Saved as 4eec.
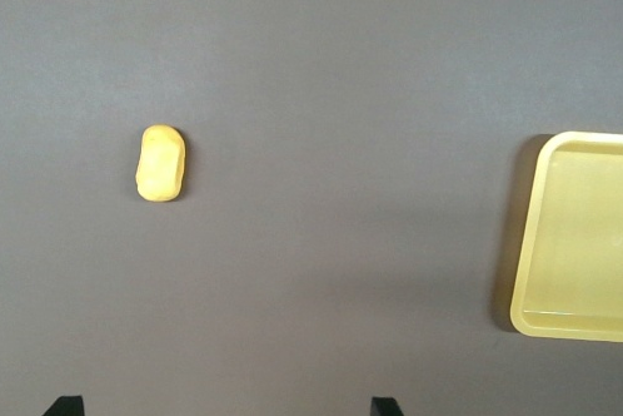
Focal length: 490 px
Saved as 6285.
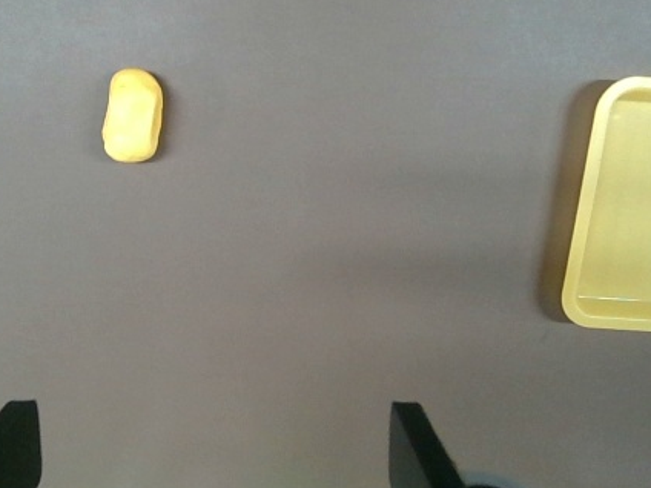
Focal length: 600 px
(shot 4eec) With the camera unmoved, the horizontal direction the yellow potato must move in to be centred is right.
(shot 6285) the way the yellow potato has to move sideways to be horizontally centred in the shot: right.
